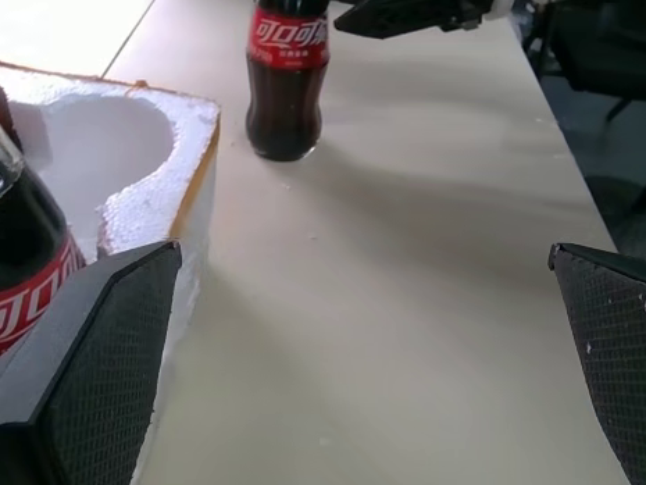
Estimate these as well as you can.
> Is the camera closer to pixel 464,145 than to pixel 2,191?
No
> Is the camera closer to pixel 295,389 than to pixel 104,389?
No
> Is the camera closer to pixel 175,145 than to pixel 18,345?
No
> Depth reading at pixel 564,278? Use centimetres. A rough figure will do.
10
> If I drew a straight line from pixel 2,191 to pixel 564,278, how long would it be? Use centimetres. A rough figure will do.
14
